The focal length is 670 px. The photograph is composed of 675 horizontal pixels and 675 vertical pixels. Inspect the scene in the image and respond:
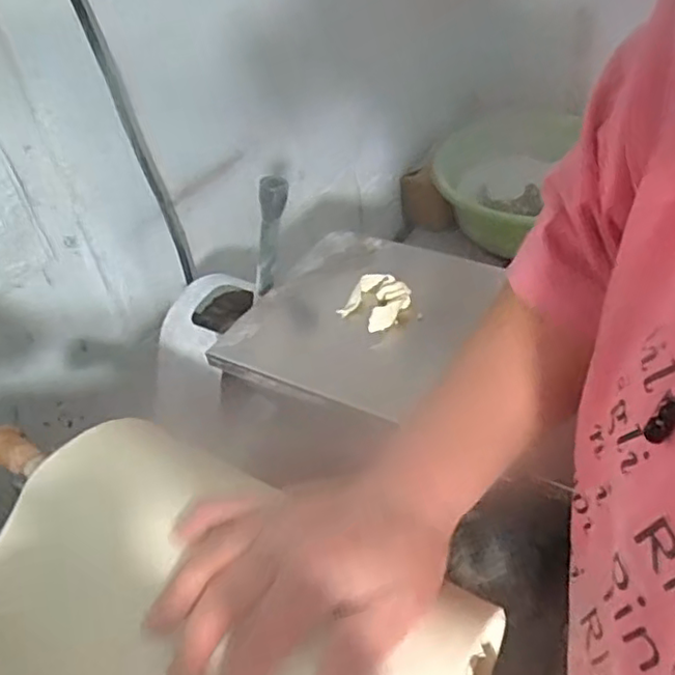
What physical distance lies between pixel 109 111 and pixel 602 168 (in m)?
0.631

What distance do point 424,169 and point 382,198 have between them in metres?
0.187

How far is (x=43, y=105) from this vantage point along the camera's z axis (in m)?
0.700

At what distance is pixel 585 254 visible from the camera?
13.36 inches

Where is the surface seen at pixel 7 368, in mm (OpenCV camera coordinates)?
(-368, 33, 775)

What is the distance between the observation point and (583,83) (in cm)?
167.2

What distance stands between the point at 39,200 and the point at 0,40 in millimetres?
168

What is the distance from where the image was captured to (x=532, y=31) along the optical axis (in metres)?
1.559

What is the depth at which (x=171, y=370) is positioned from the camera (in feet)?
2.303

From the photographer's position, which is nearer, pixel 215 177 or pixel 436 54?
pixel 215 177

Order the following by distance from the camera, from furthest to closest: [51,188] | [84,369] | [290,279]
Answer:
1. [84,369]
2. [51,188]
3. [290,279]

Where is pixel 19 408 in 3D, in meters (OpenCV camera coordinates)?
(-0.367, 0.080, 0.803)

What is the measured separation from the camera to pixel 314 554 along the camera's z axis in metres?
0.326

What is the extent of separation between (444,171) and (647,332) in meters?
1.412

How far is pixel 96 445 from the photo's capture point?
1.431 ft

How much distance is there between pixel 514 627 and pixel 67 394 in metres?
0.587

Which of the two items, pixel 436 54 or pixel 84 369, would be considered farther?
pixel 436 54

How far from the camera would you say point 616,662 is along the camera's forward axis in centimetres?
26.7

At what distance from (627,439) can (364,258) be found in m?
0.407

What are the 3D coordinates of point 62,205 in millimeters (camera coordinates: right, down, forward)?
(-308, -149, 763)

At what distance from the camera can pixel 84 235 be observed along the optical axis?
31.51 inches

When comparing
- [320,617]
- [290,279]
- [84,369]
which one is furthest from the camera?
[84,369]

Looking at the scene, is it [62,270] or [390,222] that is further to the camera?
[390,222]
